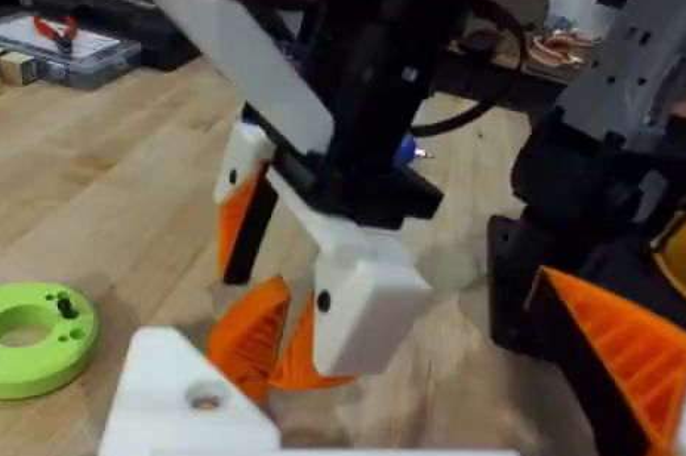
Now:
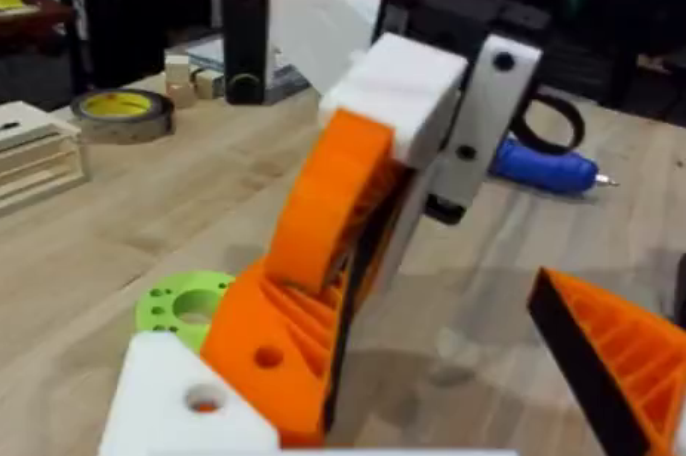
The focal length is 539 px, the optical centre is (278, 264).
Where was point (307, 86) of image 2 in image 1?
[130, 70]
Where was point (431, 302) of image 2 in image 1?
hidden
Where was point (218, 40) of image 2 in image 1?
[26, 19]
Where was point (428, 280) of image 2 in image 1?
[274, 265]
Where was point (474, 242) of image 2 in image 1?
hidden
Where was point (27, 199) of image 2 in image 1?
out of view
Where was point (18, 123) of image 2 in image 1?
out of view
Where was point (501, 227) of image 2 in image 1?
hidden
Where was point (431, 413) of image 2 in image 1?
[289, 400]
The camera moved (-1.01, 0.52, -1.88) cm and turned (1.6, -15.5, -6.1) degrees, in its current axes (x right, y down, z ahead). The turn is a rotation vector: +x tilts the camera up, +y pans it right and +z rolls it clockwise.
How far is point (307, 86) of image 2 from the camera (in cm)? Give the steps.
In image 1: (130, 70)
Lens distortion: small
Corrected for the turn = (130, 70) rotated by (-1.6, 15.5, 6.1) degrees = (299, 86)
Shift in x = 299 − 307 = -8 px, too small to triangulate
Estimated depth ≈ 80.0 cm
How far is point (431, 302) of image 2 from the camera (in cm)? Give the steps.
In image 1: hidden, so can't triangulate
Estimated depth ≈ 43.9 cm
